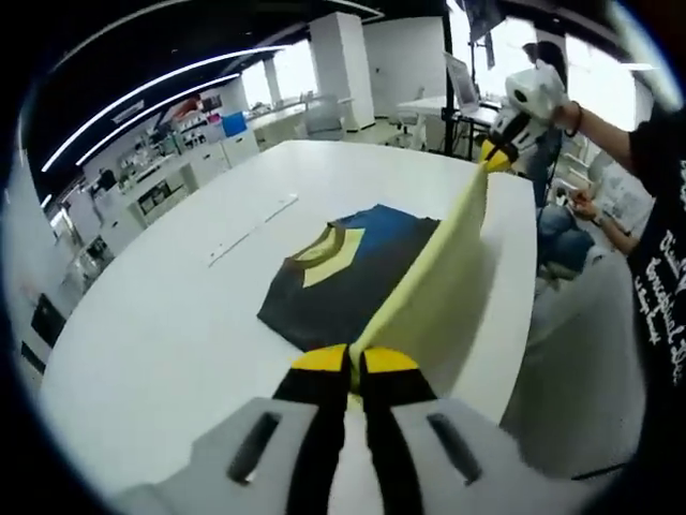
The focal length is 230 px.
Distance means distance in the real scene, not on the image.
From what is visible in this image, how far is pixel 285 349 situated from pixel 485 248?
1.227ft

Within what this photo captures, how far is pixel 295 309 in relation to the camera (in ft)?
1.051

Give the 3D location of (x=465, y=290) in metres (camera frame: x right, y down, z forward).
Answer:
(0.174, 0.059, 0.311)

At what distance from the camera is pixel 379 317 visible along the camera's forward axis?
0.126 metres

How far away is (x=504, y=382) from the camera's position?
0.649ft

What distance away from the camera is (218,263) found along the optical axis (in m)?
0.437

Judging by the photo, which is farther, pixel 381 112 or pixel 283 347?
pixel 381 112

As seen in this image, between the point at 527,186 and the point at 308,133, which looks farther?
the point at 308,133

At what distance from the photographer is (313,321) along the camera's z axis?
0.983 ft

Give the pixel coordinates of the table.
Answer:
(161, 343)

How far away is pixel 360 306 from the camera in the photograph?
1.027 feet

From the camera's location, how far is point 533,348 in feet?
0.741

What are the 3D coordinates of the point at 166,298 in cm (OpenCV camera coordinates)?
(-41.5, 10.6, 37.4)

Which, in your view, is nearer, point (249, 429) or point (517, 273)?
point (249, 429)

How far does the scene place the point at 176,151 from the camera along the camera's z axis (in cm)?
383.2

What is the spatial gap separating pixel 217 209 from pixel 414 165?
2.132 ft

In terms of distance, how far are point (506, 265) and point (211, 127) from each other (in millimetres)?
3116

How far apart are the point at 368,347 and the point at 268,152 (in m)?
1.147
